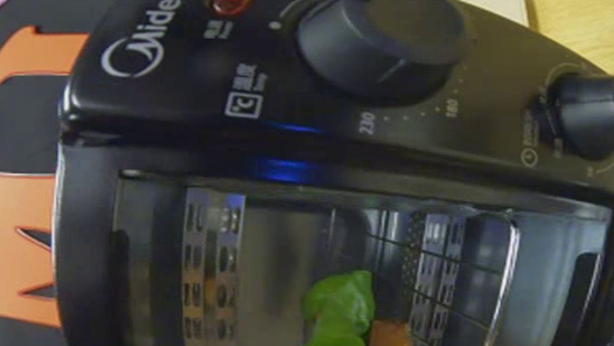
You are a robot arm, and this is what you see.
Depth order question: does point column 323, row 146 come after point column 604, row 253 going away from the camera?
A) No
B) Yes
A)
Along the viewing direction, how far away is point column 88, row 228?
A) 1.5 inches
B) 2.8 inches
B)
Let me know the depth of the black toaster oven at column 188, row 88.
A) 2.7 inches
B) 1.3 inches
A)
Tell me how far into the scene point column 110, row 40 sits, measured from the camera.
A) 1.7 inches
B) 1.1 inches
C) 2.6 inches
C)
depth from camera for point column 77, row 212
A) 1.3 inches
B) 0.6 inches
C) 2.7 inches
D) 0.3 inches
C)
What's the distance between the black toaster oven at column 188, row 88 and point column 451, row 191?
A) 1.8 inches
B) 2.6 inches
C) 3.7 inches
B)
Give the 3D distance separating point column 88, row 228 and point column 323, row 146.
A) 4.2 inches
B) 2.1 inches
B)
